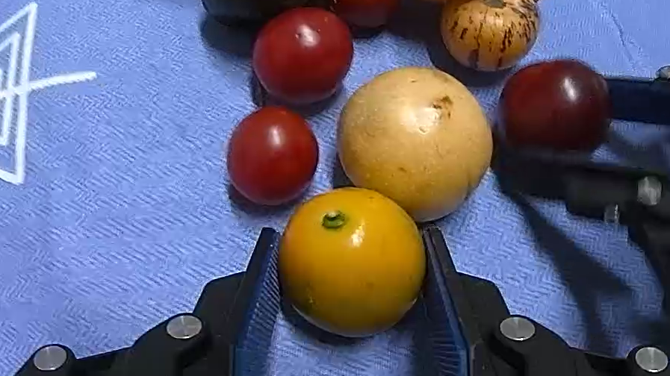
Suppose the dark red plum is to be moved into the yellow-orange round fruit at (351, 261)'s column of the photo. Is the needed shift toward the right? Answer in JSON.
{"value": "no"}
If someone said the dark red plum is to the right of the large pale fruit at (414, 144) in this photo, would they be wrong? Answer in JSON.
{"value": "no"}
